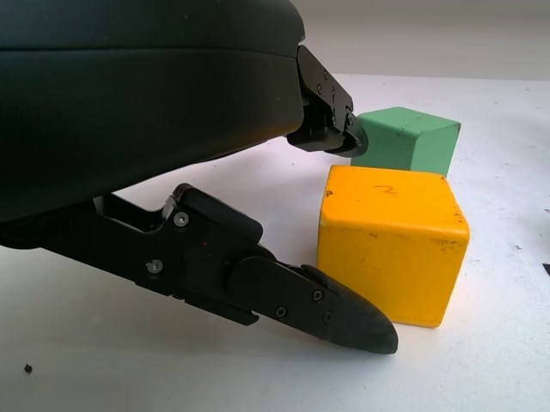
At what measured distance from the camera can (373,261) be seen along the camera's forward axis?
0.118 meters

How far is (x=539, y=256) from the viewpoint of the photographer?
161 millimetres

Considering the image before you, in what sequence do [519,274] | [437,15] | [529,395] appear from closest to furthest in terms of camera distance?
1. [529,395]
2. [519,274]
3. [437,15]

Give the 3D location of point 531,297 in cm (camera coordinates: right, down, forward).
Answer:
(10.9, 4.0, 14.1)

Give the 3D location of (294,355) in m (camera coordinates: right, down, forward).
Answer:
(0.007, 0.056, 0.123)

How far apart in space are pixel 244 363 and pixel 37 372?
0.076 m

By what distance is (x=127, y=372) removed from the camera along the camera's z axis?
120 millimetres

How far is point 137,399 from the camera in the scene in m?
0.112

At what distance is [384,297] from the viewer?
126 mm

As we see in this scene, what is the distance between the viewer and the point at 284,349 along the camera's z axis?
12.6cm

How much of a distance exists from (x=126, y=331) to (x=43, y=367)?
30 mm

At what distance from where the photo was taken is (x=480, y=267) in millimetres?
158

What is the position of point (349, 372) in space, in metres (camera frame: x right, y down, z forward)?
(0.026, 0.059, 0.117)

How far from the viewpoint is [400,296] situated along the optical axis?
4.89 inches

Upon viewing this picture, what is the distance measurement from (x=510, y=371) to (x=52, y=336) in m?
0.172

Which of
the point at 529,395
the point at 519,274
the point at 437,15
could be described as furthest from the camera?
the point at 437,15

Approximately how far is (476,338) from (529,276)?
0.050 m

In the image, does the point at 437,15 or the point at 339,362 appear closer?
the point at 339,362

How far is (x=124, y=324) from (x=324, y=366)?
83 mm

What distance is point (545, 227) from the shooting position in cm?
18.0

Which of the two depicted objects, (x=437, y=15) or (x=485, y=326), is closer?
(x=485, y=326)

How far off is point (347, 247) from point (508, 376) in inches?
2.76

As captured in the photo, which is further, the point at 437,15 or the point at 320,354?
the point at 437,15
